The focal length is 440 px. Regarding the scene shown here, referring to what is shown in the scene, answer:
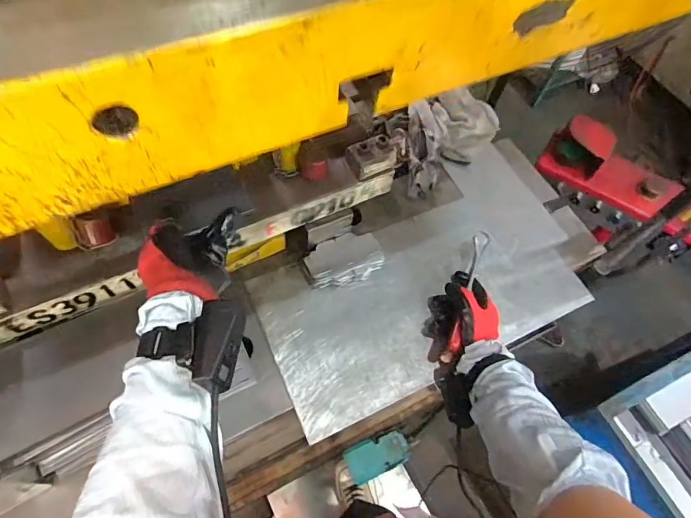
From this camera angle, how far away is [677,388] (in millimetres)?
1261

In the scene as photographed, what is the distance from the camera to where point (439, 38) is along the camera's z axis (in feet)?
0.94

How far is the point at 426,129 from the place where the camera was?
800mm

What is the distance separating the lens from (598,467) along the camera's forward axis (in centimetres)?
36.9

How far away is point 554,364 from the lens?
180.9 centimetres

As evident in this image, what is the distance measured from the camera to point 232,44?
0.728 ft

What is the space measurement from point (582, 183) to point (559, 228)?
50.4cm

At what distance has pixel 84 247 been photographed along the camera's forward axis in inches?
21.18

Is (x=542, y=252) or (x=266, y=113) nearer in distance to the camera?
(x=266, y=113)

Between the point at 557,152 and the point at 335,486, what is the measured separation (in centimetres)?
113.8

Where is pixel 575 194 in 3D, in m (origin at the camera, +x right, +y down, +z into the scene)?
(0.647, -0.181, 1.227)

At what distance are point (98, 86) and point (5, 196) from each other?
0.277 feet

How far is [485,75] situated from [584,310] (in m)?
1.72

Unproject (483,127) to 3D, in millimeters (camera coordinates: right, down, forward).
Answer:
(264, -253, 839)

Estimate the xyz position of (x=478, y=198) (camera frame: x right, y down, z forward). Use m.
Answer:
(0.241, -0.109, 0.790)

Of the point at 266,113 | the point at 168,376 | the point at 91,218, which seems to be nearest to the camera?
the point at 266,113

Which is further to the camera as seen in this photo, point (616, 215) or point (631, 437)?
point (631, 437)

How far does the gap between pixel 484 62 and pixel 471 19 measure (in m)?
0.05

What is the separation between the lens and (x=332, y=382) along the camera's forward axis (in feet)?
2.02

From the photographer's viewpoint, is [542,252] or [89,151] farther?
[542,252]

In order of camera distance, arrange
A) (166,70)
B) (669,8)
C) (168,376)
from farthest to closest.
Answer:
(669,8) > (168,376) > (166,70)

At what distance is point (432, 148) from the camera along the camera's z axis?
80.0cm

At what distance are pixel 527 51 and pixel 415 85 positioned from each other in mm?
103
